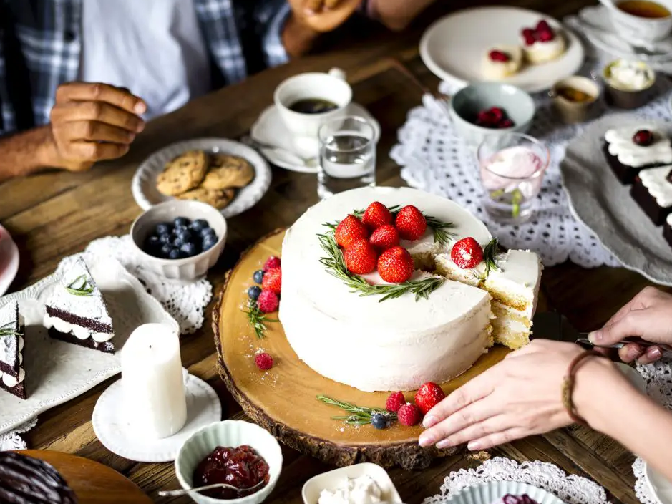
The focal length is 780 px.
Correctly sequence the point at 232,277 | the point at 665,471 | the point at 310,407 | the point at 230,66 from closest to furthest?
the point at 665,471 < the point at 310,407 < the point at 232,277 < the point at 230,66

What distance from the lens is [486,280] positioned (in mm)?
2101

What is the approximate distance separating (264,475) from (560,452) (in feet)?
2.45

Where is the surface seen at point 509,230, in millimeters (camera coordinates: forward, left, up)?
(2603, -579, 71)

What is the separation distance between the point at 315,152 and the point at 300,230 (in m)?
0.73

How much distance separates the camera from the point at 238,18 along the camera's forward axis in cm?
361

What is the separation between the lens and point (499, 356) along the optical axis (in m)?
2.15

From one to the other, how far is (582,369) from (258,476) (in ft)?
2.59

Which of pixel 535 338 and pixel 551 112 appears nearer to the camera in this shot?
pixel 535 338

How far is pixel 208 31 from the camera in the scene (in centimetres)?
345

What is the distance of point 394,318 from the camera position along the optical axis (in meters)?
1.96

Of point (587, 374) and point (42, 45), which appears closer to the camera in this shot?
point (587, 374)

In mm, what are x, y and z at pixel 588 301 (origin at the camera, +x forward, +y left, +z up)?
(2376, -772, -150)

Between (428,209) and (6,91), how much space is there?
188 cm

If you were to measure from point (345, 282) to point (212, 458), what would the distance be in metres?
0.55

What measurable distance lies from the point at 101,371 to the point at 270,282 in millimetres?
528

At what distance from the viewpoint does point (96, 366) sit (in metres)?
2.16

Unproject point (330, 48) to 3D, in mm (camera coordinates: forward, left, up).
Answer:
(3391, 25, 884)

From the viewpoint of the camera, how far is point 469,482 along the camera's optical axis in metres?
1.89

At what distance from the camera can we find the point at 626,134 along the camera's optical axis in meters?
2.74

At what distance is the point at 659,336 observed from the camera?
2.05 meters

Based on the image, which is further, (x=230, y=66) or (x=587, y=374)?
(x=230, y=66)

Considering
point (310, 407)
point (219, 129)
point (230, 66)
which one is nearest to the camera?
point (310, 407)
